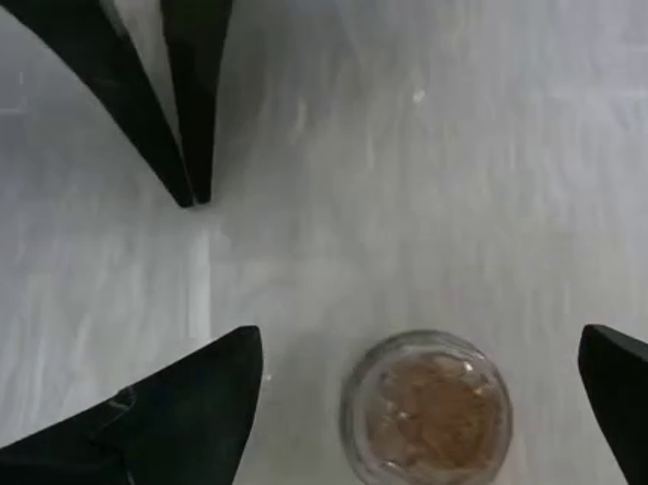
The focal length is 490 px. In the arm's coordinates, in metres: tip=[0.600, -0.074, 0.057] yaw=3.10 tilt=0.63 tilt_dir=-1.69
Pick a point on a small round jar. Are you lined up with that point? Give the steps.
Small round jar: pixel (425, 417)
Spot straight below the gripper: (406, 370)
Offset right in the image ~ 0.006 m
Offset up in the image ~ -0.015 m
Image right, in the arm's axes = (cos(yaw), sin(yaw)) = (cos(3.10), sin(3.10)) = (-0.999, 0.042)
Image up, in the arm's axes = (-sin(yaw), cos(yaw)) = (-0.042, -0.999)
Move = offset right * image right + offset up * image up = 0.006 * (-0.999, 0.042) + (-0.015) * (-0.042, -0.999) = (-0.005, 0.015) m
Goal = tip + move = (0.600, -0.074) + (-0.005, 0.015) = (0.595, -0.059) m
Length of the move = sqrt((-0.005)**2 + 0.015**2) = 0.016 m
Lined up (within 0.02 m)? 0.016 < 0.02, so yes
